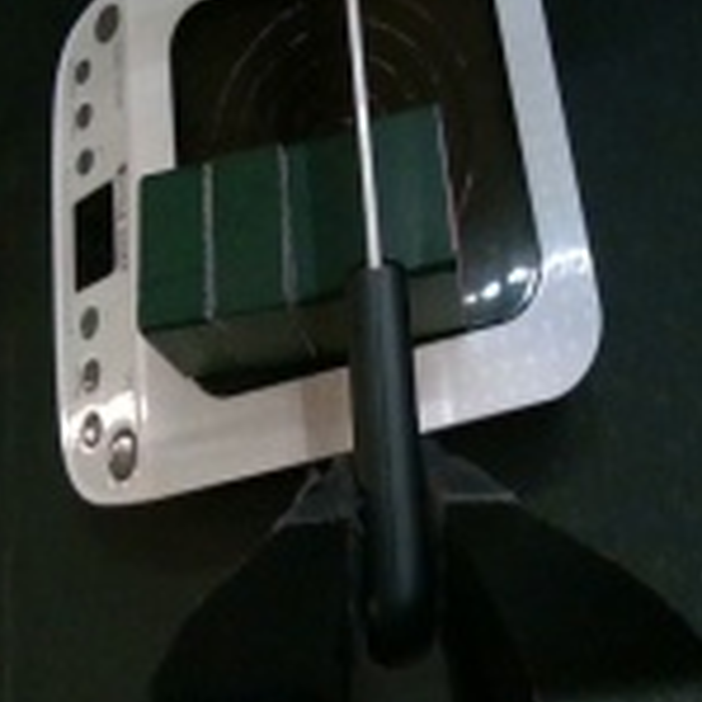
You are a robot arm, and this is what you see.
Okay, how far behind the dark knife handle seen at (379, 464) does the spot seen at (299, 237) sit (cm)? -> roughly 7.1 cm
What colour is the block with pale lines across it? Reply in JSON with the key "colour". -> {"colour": "dark green"}
how far apart pixel (16, 610) and the dark knife handle seen at (379, 464)
Give it in cm. -> roughly 20.1 cm
Give me the range from the camera to pixel (73, 308). Give it in cm. -> roughly 27.0 cm
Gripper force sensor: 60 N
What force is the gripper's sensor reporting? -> 60 N
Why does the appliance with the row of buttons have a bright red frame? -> Its frame is white or silver, not red.
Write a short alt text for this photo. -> A gripper holds a tool with a thin metal shaft above a lined block resting on a flat appliance with buttons.
